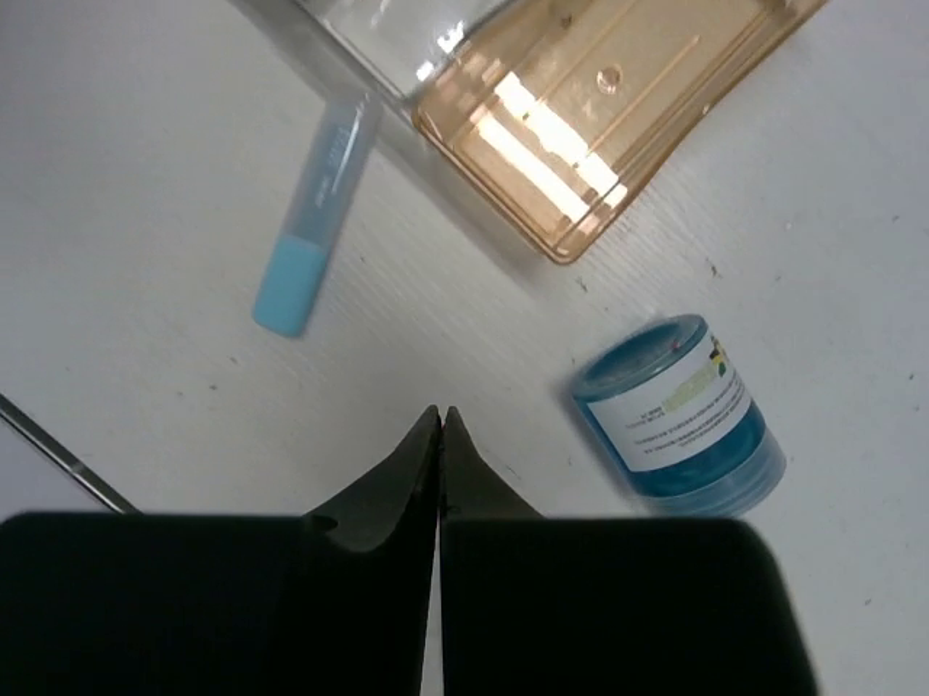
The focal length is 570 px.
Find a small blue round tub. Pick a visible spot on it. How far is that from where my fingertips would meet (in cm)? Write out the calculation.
Where the fingertips would meet: at (440, 420), depth ≈ 14.9 cm
Small blue round tub: at (675, 421), depth ≈ 21.7 cm
Forward = object depth − fingertip depth = 21.7 − 14.9 = 6.8 cm
Right of the fingertips ≈ 8.7 cm
Down from the fingertips ≈ 0.8 cm
Distance = √(forward² + right² + down²) = √(6.8² + 8.7² + 0.8²) = 11.1 cm
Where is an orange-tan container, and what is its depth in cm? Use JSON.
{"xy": [595, 102], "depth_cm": 25.8}
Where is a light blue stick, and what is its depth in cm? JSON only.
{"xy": [312, 218], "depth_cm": 26.1}
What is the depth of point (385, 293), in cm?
27.8
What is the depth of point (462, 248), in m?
0.272
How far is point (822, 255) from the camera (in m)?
0.264
